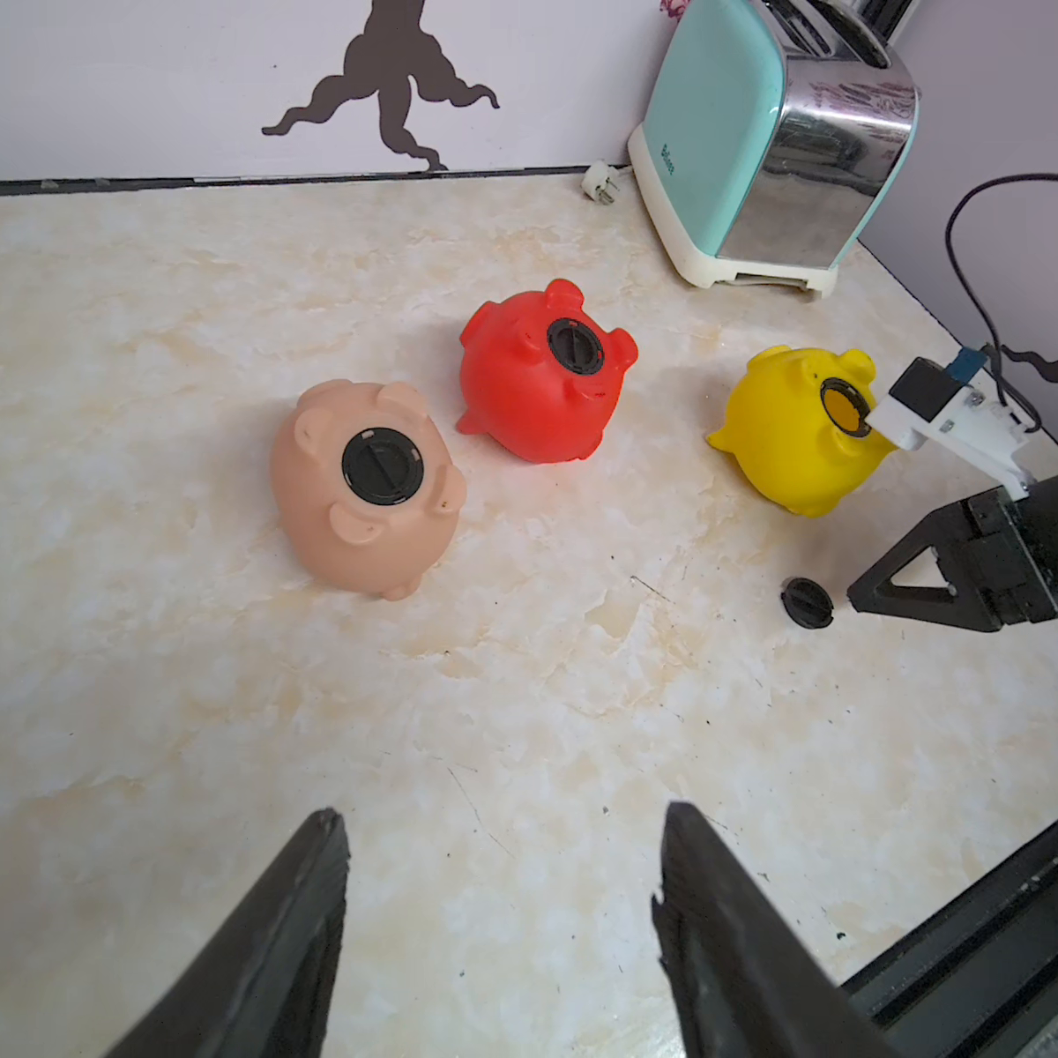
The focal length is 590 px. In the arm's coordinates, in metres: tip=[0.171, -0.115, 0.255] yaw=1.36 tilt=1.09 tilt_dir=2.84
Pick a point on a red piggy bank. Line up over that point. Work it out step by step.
Red piggy bank: pixel (515, 403)
Spot straight below the gripper: (414, 914)
Error right in the picture ≈ 0.042 m
Error up in the picture ≈ 0.263 m
Picture right, in the arm's axes = (cos(yaw), sin(yaw)) = (cos(1.36), sin(1.36)) = (0.209, 0.978)
Picture up, in the arm's axes = (-sin(yaw), cos(yaw)) = (-0.978, 0.209)
Move = error right × picture right + error up × picture up = 0.042 × (0.209, 0.978) + 0.263 × (-0.978, 0.209) = (-0.248, 0.096) m
Goal = tip + move = (0.171, -0.115) + (-0.248, 0.096) = (-0.077, -0.019) m
Length of the move = √((-0.248)² + 0.096²) = 0.266 m
Lined up before moving (within 0.02 m)? 0.266 ≥ 0.02, so no
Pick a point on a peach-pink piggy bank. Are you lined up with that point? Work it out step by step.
Peach-pink piggy bank: pixel (321, 522)
Spot straight below the gripper: (414, 914)
Error right in the picture ≈ -0.064 m
Error up in the picture ≈ 0.156 m
Picture right, in the arm's axes = (cos(yaw), sin(yaw)) = (cos(1.36), sin(1.36)) = (0.209, 0.978)
Picture up, in the arm's axes = (-sin(yaw), cos(yaw)) = (-0.978, 0.209)
Move = error right × picture right + error up × picture up = -0.064 × (0.209, 0.978) + 0.156 × (-0.978, 0.209) = (-0.166, -0.030) m
Goal = tip + move = (0.171, -0.115) + (-0.166, -0.030) = (0.005, -0.145) m
Length of the move = √((-0.166)² + (-0.030)²) = 0.169 m
Lined up (within 0.02 m)? 0.169 ≥ 0.02, so no
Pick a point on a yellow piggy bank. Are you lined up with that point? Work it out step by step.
Yellow piggy bank: pixel (780, 438)
Spot straight below the gripper: (414, 914)
Error right in the picture ≈ 0.243 m
Error up in the picture ≈ 0.275 m
Picture right, in the arm's axes = (cos(yaw), sin(yaw)) = (cos(1.36), sin(1.36)) = (0.209, 0.978)
Picture up, in the arm's axes = (-sin(yaw), cos(yaw)) = (-0.978, 0.209)
Move = error right × picture right + error up × picture up = 0.243 × (0.209, 0.978) + 0.275 × (-0.978, 0.209) = (-0.218, 0.295) m
Goal = tip + move = (0.171, -0.115) + (-0.218, 0.295) = (-0.047, 0.180) m
Length of the move = √((-0.218)² + 0.295²) = 0.367 m
Lined up (within 0.02 m)? 0.367 ≥ 0.02, so no
